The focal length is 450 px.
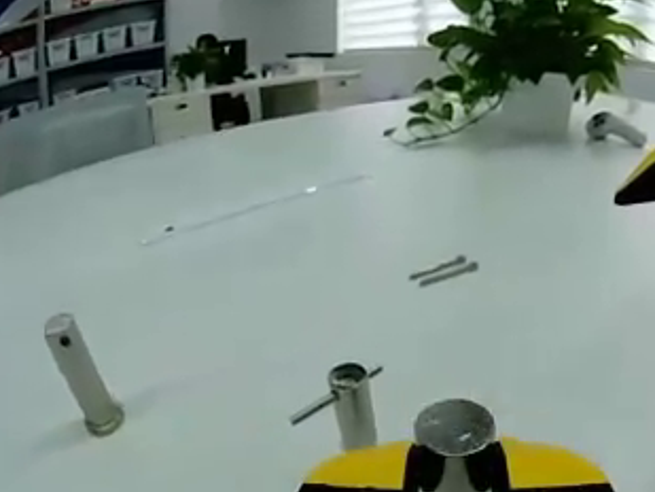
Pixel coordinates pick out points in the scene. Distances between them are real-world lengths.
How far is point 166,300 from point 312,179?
0.31 meters

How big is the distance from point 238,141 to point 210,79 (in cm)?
271.8

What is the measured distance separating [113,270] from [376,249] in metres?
0.25

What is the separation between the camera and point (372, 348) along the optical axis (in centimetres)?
25.9

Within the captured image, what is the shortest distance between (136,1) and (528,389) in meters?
5.53

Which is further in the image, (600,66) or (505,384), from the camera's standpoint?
(600,66)

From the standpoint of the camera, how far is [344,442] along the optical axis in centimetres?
15.9

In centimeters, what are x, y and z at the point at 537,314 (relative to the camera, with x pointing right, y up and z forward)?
(13.5, -4.6, 26.6)

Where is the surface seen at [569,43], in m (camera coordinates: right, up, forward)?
(0.396, 0.358, 0.634)

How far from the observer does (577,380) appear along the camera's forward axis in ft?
0.67

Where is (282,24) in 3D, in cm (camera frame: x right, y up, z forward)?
(-66.6, 262.0, 494.5)

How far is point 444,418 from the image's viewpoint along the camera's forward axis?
0.10 m

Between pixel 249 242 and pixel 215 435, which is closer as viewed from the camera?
pixel 215 435

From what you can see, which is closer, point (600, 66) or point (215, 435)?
point (215, 435)

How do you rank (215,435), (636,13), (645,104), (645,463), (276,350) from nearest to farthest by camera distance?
(645,463) → (215,435) → (276,350) → (645,104) → (636,13)

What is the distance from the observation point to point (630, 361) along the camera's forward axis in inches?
8.16

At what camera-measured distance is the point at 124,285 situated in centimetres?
37.0

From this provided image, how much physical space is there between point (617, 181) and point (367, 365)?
46.7cm

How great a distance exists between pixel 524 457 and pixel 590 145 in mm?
783

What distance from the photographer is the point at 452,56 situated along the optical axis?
2.370ft

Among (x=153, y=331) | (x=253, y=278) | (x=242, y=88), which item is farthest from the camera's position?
(x=242, y=88)

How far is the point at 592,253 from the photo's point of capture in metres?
0.33

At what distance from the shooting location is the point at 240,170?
0.69m
